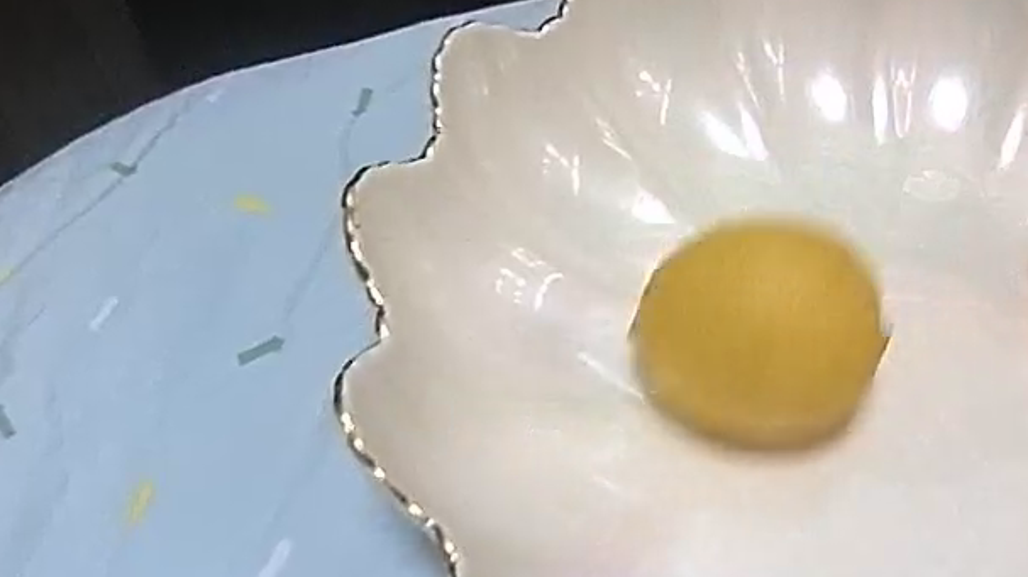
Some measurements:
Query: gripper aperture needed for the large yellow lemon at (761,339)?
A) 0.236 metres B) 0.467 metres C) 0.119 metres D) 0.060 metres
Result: D
